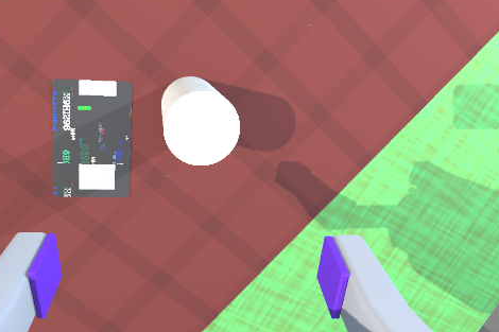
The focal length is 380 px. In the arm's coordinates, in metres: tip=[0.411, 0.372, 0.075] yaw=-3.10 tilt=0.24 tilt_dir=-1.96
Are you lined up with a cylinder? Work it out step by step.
Cylinder: pixel (199, 122)
Where the gripper would land: (169, 125)
Gap right in the picture ≈ 0.013 m
Gap up in the picture ≈ 0.018 m
Picture right, in the arm's axes = (cos(yaw), sin(yaw)) = (cos(-3.10), sin(-3.10)) = (-0.999, -0.042)
Picture up, in the arm's axes = (-sin(yaw), cos(yaw)) = (0.042, -0.999)
Move = gap right × picture right + gap up × picture up = 0.013 × (-0.999, -0.042) + 0.018 × (0.042, -0.999) = (-0.012, -0.019) m
New position = tip + move = (0.411, 0.372) + (-0.012, -0.019) = (0.399, 0.353) m
Length of the move = √((-0.012)² + (-0.019)²) = 0.022 m
Lined up (within 0.02 m)? 0.022 ≥ 0.02, so no
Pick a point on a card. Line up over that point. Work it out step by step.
Card: pixel (91, 138)
Where the gripper would land: (169, 125)
Gap right in the picture ≈ -0.055 m
Gap up in the picture ≈ -0.009 m
Picture right, in the arm's axes = (cos(yaw), sin(yaw)) = (cos(-3.10), sin(-3.10)) = (-0.999, -0.042)
Picture up, in the arm's axes = (-sin(yaw), cos(yaw)) = (0.042, -0.999)
Move = gap right × picture right + gap up × picture up = -0.055 × (-0.999, -0.042) + (-0.009) × (0.042, -0.999) = (0.055, 0.011) m
New position = tip + move = (0.411, 0.372) + (0.055, 0.011) = (0.466, 0.383) m
Length of the move = √(0.055² + 0.011²) = 0.056 m
Lined up before the move (within 0.02 m)? 0.056 ≥ 0.02, so no
